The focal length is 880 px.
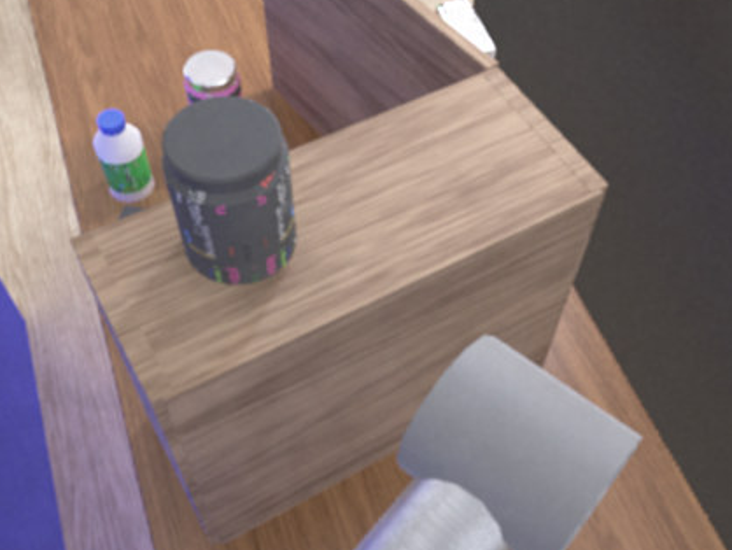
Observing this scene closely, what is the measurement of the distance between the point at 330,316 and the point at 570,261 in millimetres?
256

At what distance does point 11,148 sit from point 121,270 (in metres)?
1.811

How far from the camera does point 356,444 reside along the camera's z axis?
0.843m

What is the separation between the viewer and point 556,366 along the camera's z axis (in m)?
0.973

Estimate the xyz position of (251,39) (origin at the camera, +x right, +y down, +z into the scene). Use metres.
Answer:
(-0.163, -0.336, 1.281)

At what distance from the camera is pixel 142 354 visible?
0.627 m

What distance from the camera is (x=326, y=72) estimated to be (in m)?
1.065

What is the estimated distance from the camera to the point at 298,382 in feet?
2.260

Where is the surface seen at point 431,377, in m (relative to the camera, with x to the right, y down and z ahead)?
(0.061, 0.096, 0.819)

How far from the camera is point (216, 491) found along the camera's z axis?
0.757 meters

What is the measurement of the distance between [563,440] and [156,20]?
1.039 metres

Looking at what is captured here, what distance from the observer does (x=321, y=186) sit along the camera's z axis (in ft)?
2.359

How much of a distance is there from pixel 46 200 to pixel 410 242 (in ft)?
5.667

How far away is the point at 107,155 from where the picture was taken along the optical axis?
1.040 m

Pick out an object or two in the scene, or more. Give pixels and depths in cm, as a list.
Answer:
- jar [230, 188]: 57.4 cm
- bottle [123, 158]: 104.4 cm
